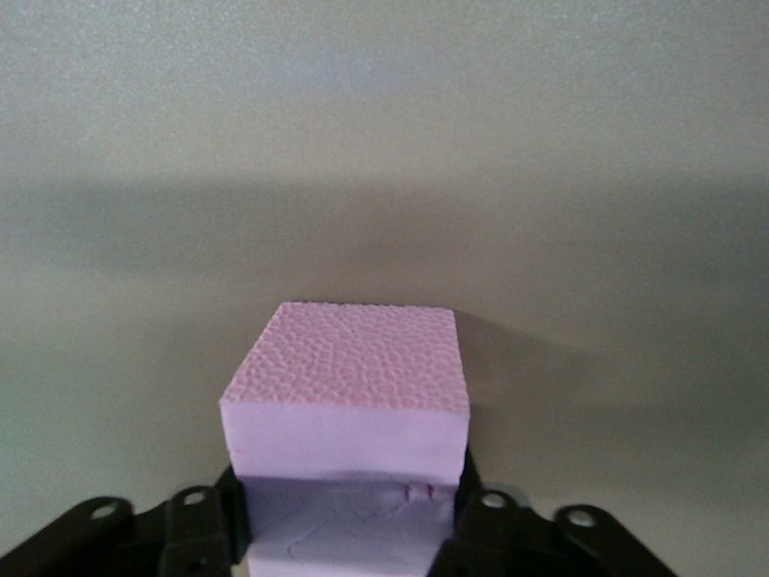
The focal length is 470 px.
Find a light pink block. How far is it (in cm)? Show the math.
Location: (345, 391)
Edges: (227, 387), (467, 398)
Size in pixels = sqrt((467 - 227)^2 + (398 - 387)^2) = 240 px
Physical size ≈ 6.0 cm
Distance from the camera = focal length * physical size / size in pixels = 470 * 6.0 / 240 = 11.8 cm
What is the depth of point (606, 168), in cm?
13.7
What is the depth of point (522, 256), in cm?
14.9
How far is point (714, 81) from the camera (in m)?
0.126
